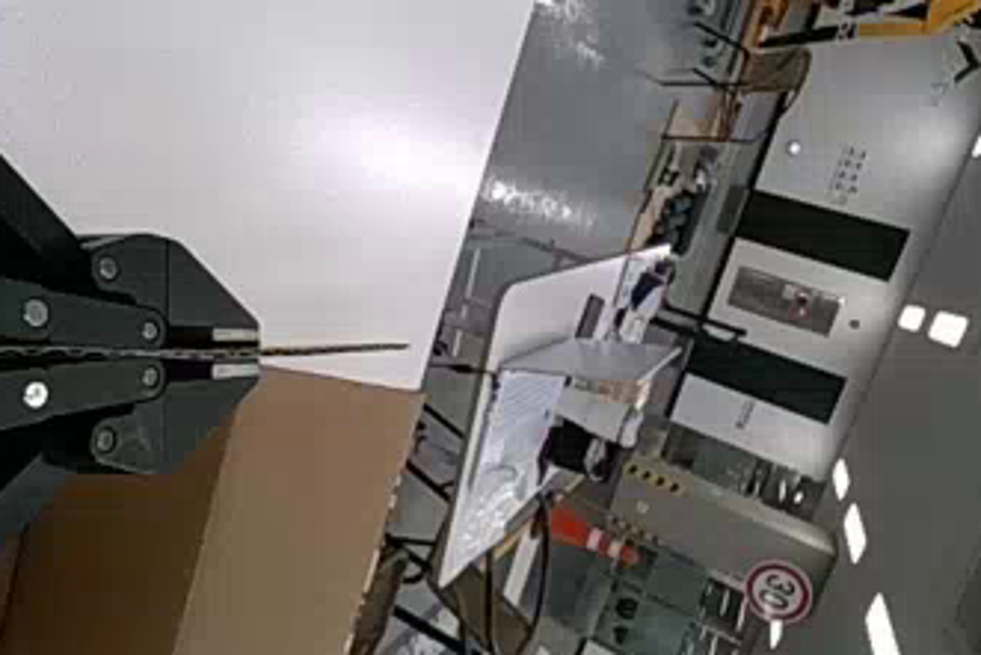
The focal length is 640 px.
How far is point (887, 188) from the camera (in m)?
8.613
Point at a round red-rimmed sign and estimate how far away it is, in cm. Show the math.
Location: (780, 585)
Edge pixels: (749, 584), (809, 599)
Size in the image = √((809 - 749)² + (599 - 584)²) = 62 px
Actual size ≈ 40.6 cm
Depth = focal length · actual size / size in the image = 640 · 40.6 / 62 = 419.1 cm
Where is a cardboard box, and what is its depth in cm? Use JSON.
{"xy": [194, 570], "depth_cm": 23.1}
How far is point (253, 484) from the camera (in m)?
0.239
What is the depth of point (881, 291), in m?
8.822
